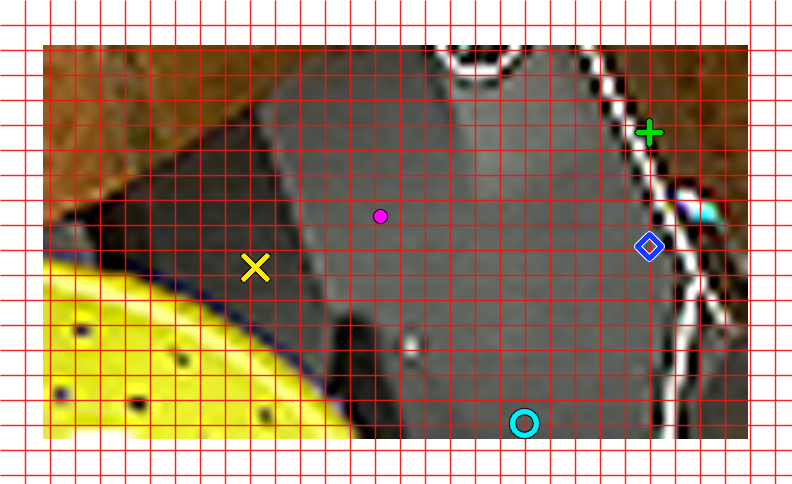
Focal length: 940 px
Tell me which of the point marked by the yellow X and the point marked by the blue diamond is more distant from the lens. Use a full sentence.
Seen from the camera, of the point marked by the yellow X and the point marked by the blue diamond the further one is the point marked by the yellow X.
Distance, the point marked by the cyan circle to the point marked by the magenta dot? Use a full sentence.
A straight line from the point marked by the cyan circle to the point marked by the magenta dot would be 16.2 cm long.
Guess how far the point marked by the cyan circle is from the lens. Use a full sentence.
In this image, the depth of the point marked by the cyan circle is roughly 57.0 cm.
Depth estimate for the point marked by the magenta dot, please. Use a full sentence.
The estimated depth of the point marked by the magenta dot from the camera is 62.0 cm.
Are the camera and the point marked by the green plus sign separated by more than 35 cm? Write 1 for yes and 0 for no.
1
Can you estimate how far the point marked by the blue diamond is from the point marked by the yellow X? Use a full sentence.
The vector from the point marked by the yellow X to the point marked by the blue diamond has a length of 29.1 cm.
